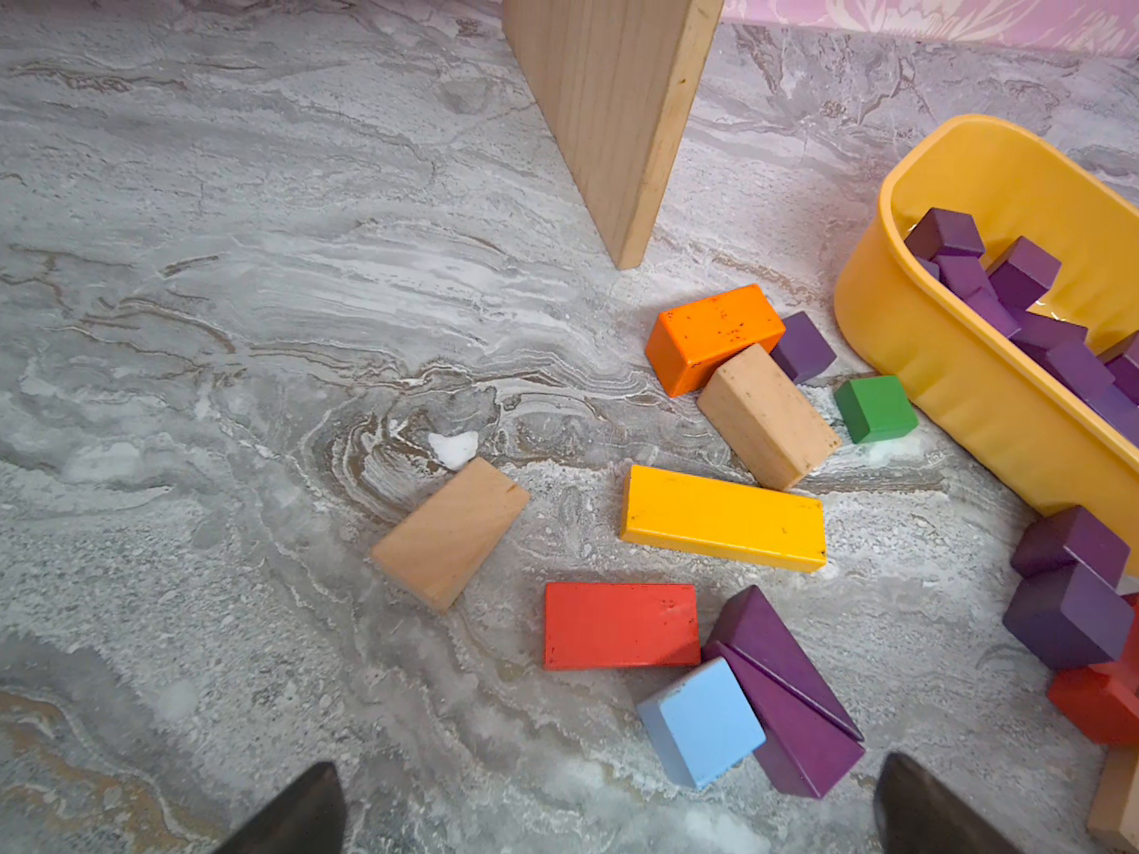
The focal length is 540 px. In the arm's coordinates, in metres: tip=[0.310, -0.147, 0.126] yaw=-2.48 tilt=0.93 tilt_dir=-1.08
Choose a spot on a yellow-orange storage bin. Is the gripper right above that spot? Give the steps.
Yellow-orange storage bin: at (1017, 417)
Spot straight below the gripper: (543, 766)
Offset right in the image ≈ 0.210 m
Offset up in the image ≈ 0.137 m
Image right, in the arm's axes = (cos(yaw), sin(yaw)) = (cos(-2.48), sin(-2.48)) = (-0.789, -0.614)
Image up, in the arm's axes = (-sin(yaw), cos(yaw)) = (0.614, -0.789)
Move = offset right * image right + offset up * image up = 0.210 * (-0.789, -0.614) + 0.137 * (0.614, -0.789) = (-0.082, -0.237) m
Target = tip + move = (0.310, -0.147) + (-0.082, -0.237) = (0.228, -0.384) m
Distance to move = sqrt((-0.082)^2 + (-0.237)^2) = 0.251 m
Lined up (within 0.02 m)? 0.251 >= 0.02, so no
